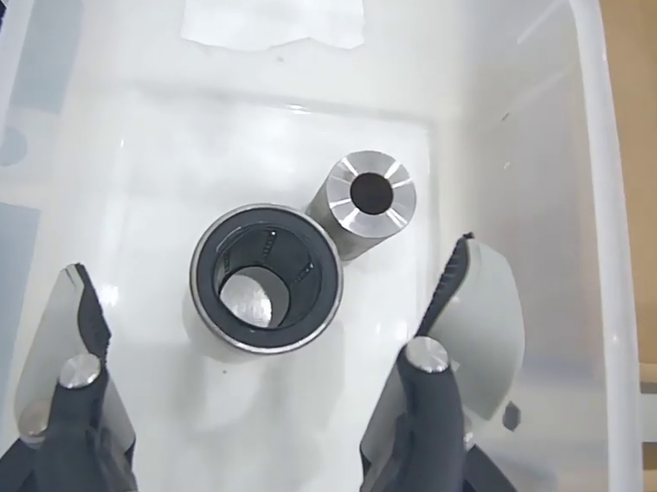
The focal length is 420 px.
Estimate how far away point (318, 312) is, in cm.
13.7
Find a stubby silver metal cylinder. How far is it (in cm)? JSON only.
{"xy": [366, 196], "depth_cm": 17.0}
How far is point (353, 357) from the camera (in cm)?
20.6
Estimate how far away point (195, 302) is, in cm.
13.5
